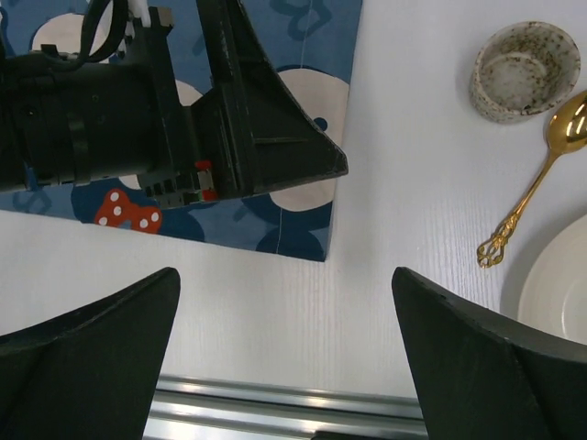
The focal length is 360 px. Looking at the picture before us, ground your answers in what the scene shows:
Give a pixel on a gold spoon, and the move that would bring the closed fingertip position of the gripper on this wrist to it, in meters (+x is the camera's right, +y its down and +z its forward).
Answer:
(570,126), offset (0.229, -0.098, 0.139)

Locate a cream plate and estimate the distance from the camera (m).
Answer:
(559, 284), 0.286 m

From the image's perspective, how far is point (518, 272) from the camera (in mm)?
305

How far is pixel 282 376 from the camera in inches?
13.91

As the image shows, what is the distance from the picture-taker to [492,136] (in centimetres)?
31.0

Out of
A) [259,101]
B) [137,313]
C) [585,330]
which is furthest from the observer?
[585,330]

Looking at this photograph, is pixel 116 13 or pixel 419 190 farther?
pixel 419 190

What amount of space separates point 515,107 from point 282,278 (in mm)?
258

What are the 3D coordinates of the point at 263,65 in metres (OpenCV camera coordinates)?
(-0.014, -0.076, 0.171)

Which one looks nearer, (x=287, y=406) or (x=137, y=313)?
(x=137, y=313)

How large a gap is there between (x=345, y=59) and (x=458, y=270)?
0.728 feet

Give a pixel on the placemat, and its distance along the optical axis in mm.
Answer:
(303,229), 349 mm

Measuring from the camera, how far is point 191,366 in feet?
1.239

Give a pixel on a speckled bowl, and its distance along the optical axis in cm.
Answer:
(525, 71), 30.2 cm

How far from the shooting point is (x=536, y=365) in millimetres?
63

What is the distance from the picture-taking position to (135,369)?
10.7 cm

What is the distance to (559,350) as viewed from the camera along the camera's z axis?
0.068 metres

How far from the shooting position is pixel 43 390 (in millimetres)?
67

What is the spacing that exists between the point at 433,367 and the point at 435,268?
0.230 meters

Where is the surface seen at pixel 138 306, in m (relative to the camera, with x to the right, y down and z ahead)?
(-0.047, 0.025, 0.108)

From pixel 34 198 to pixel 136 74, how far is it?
356 millimetres
